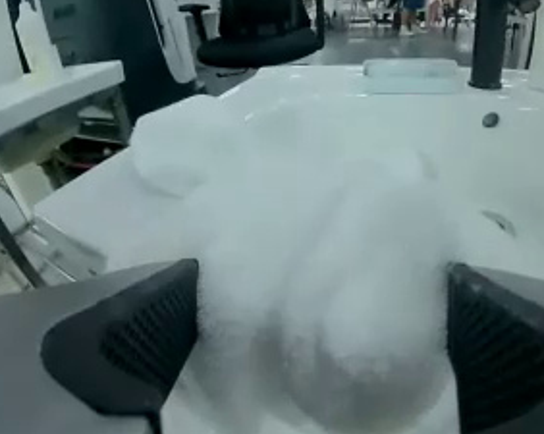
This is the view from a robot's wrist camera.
| lens-to-pixel column 95, row 0 distance | 85 cm. |
| farther from viewpoint pixel column 284, row 20 vs pixel column 49, row 139 | Pixel column 284, row 20. |
| pixel column 108, row 20 depth beyond pixel column 56, row 80 | 27 cm. |
| depth to pixel column 236, row 93 | 39 cm. |
